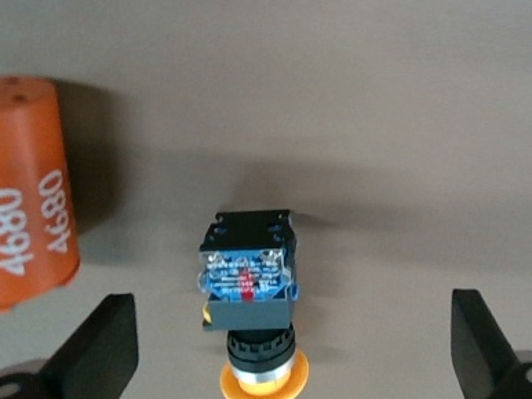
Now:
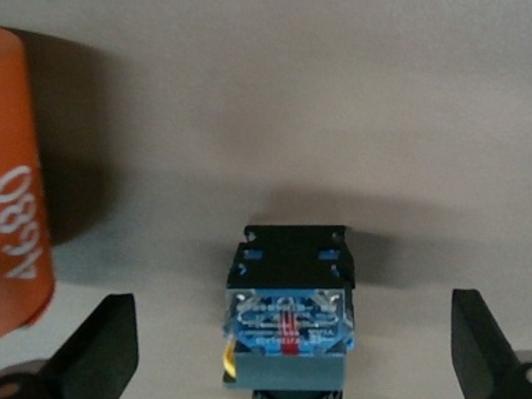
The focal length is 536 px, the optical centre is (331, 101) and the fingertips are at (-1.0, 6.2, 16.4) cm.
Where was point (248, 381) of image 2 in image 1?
[221, 324]
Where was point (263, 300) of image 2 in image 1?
[226, 260]
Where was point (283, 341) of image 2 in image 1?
[242, 290]
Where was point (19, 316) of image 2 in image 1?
[57, 278]
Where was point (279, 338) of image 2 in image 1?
[238, 288]
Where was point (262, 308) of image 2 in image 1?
[225, 265]
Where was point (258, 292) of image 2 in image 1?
[221, 253]
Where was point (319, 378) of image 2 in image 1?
[271, 319]
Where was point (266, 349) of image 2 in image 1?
[231, 297]
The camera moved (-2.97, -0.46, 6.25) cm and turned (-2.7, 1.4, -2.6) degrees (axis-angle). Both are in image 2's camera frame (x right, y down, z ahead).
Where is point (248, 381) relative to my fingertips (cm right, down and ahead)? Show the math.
In image 1: (221, 324)
Lens distortion: small
Without the rotation = (221, 324) rotated by (2.7, -1.4, 2.6) degrees = (200, 291)
Parallax in y = 291 - 381 = -90 px
Pixels from centre = 291 - 101 = 190 px
Depth = (focal length * move down - pixels from centre * move ahead) / parallax = (536 * (-0.46) - 190 * 6.25) / (-90) = (-246.56 - 1187.5) / (-90) = -1434.06 / (-90) = 15.9 cm
Right of the camera = (x - centre x) * depth / focal length = (248 - 331) * 15.9 / 536 = -2.5 cm
Down from the camera = (y - centre y) * depth / focal length = (381 - 101) * 15.9 / 536 = 8.3 cm
Offset = (right, down, depth) - fingertips = (-2.5, 8.3, 15.9) - (-1.0, 6.2, 16.4) = (-1.5, 2.1, -0.5) cm
Between the fingers? no
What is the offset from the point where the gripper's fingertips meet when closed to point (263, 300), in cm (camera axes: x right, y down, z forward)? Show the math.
In image 1: (226, 260)
Lens distortion: small
Without the rotation = (226, 260) rotated by (2.7, -1.4, 2.6) degrees = (207, 228)
Parallax in y = 228 - 300 = -72 px
Pixels from centre = 228 - 101 = 127 px
Depth = (focal length * move down - pixels from centre * move ahead) / parallax = (536 * (-0.46) - 127 * 6.25) / (-72) = (-246.56 - 793.75) / (-72) = -1040.31 / (-72) = 14.4 cm
Right of the camera = (x - centre x) * depth / focal length = (263 - 331) * 14.4 / 536 = -1.8 cm
Down from the camera = (y - centre y) * depth / focal length = (300 - 101) * 14.4 / 536 = 5.3 cm
Offset = (right, down, depth) - fingertips = (-1.8, 5.3, 14.4) - (-1.0, 6.2, 16.4) = (-0.8, -0.9, -2.0) cm
Between the fingers? maybe
